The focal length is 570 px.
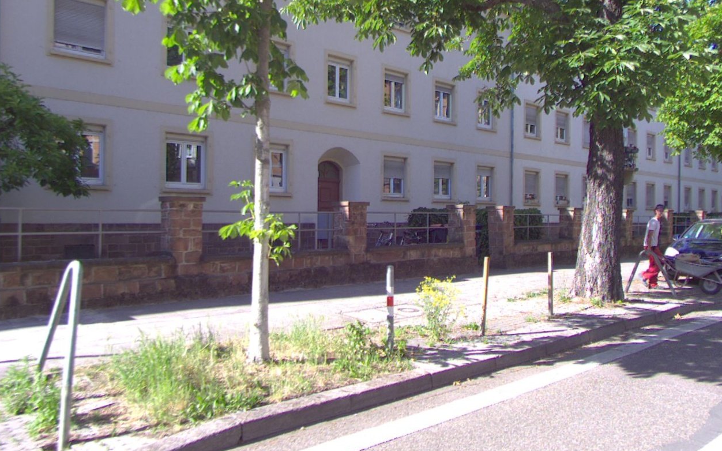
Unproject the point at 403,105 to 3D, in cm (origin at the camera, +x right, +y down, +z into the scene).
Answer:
(156, -428, 2105)

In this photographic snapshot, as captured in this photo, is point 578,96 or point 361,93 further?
point 361,93

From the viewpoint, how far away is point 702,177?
135 ft

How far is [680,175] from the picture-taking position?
38.4m

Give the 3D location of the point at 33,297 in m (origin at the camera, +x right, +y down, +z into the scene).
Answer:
(-4.35, 0.92, 7.51)

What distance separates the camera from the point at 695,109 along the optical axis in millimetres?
18911

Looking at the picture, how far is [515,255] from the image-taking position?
1494 centimetres

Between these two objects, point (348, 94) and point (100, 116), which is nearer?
point (100, 116)

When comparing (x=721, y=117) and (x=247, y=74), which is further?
(x=721, y=117)

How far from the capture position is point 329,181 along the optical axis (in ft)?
64.0

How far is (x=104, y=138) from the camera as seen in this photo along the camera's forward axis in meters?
14.0

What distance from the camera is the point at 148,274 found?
8629 mm

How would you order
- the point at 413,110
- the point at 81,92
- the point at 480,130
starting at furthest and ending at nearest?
the point at 480,130 → the point at 413,110 → the point at 81,92

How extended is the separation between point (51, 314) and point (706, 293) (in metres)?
11.3

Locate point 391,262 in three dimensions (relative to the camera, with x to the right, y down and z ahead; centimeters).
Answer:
(64, 74, 1198)

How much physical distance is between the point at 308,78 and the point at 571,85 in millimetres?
4961

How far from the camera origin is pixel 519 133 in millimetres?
25812

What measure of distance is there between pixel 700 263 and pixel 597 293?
3923 millimetres

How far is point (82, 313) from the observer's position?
7.68 meters

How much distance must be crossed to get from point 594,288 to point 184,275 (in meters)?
6.46

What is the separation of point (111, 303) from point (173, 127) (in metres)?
7.84

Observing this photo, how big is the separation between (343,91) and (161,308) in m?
13.1

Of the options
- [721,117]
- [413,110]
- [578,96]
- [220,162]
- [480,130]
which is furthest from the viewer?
[480,130]
